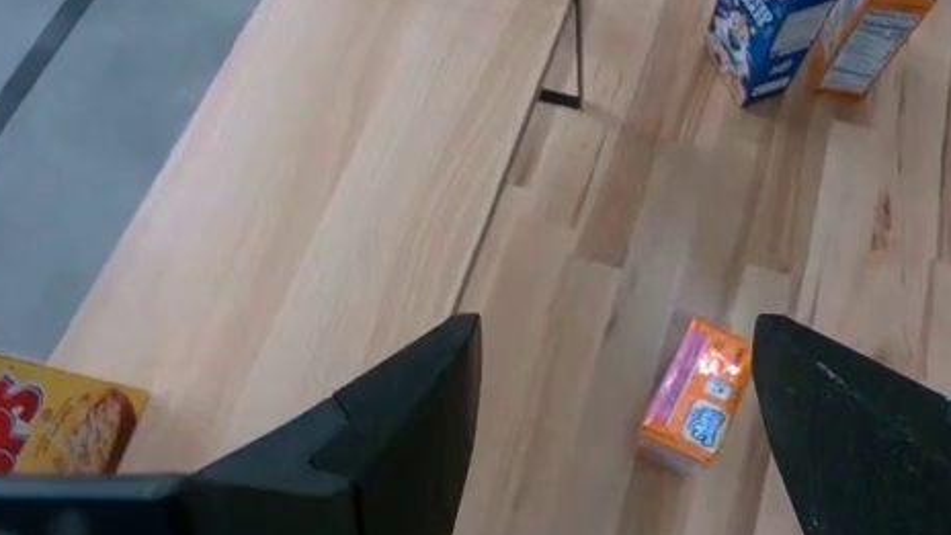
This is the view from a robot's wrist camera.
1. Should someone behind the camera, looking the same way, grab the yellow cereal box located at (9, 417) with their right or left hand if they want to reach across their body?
right
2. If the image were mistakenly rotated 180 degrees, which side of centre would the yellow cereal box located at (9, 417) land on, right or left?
right
